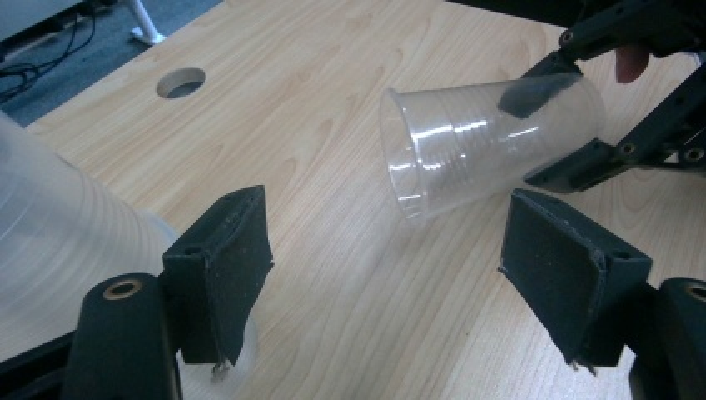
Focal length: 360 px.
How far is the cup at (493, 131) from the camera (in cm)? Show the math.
Actual size ≈ 5.6 cm
Endpoints: (489, 83), (499, 193)
Size in pixels = √((499 - 489)² + (193 - 83)²) = 110 px
Depth = focal length · actual size / size in pixels = 360 · 5.6 / 110 = 18.3 cm
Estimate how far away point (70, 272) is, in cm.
9.7
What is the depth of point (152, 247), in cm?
12.4
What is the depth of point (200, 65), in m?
0.37
